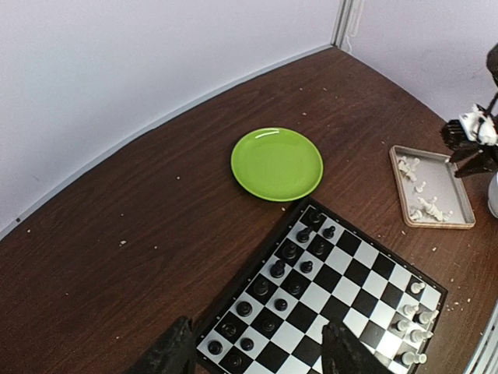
<question>how do i move the hand so it points straight at the small white pawn at pixel x=417, y=335, left/right and up/down
A. 22.0 centimeters to the left, 20.4 centimeters down B. 22.0 centimeters to the right, 20.4 centimeters down C. 22.0 centimeters to the right, 20.4 centimeters up D. 22.0 centimeters to the left, 20.4 centimeters up</question>
<answer>B</answer>
<question>Is the board at pixel x=356, y=284 positioned less than 60 centimeters from the arm's fingertips?
A. No B. Yes</question>
<answer>B</answer>
<question>After going 9.6 centimeters forward, am I still short of the black chessmen at pixel x=244, y=308?
A. Yes B. No</question>
<answer>A</answer>
<question>Tell me how much farther the gripper must advance to line up with the small white pawn at pixel x=417, y=335.
A. 11.4 centimeters B. 2.4 centimeters C. 5.2 centimeters D. 1.1 centimeters</question>
<answer>A</answer>
<question>You're trying to reach the black chessmen at pixel x=244, y=308. Move left or right?
A. left B. right</question>
<answer>A</answer>
